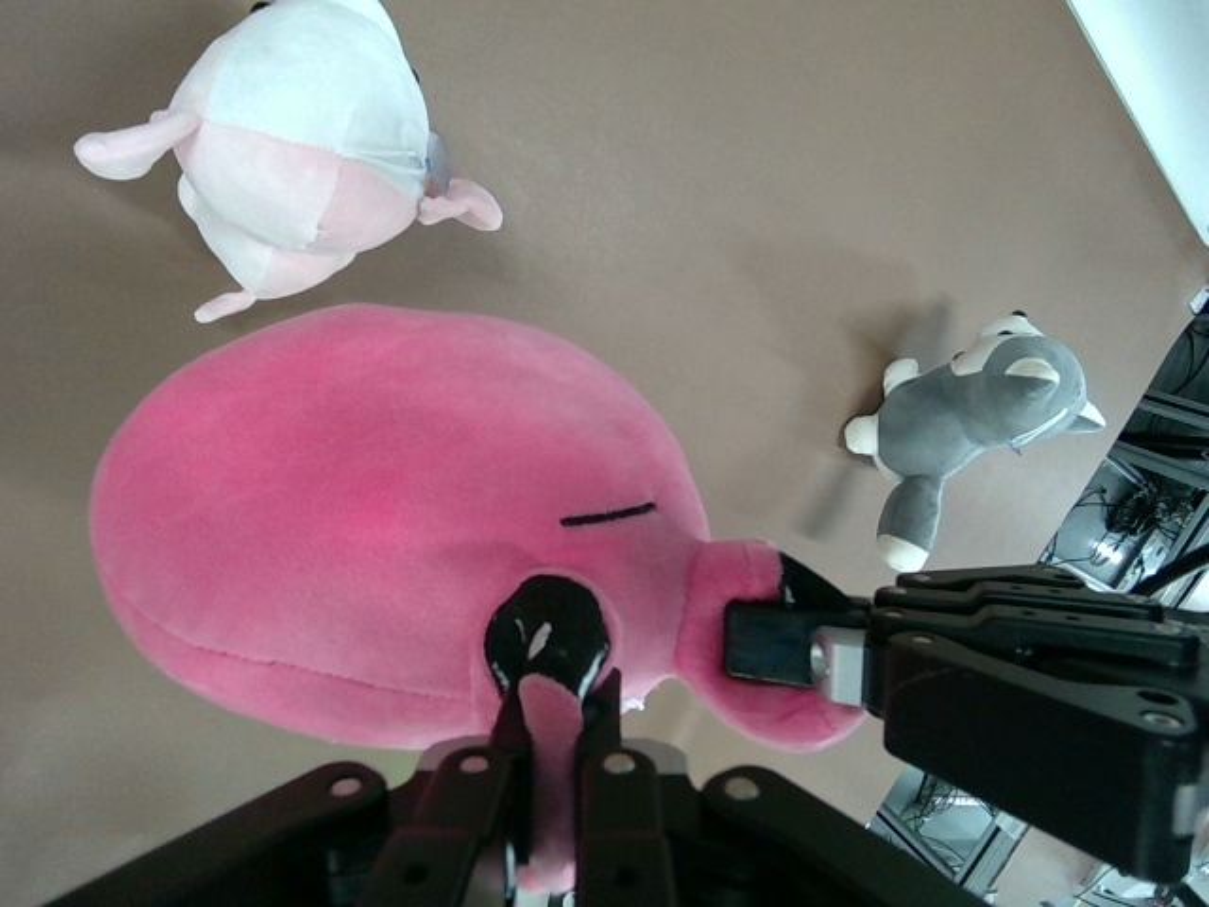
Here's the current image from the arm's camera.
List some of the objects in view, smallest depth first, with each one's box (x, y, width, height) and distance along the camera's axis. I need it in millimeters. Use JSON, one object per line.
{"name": "white and pink plush toy", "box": [76, 0, 426, 323], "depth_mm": 282}
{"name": "gray husky plush toy", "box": [844, 312, 261, 261], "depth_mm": 631}

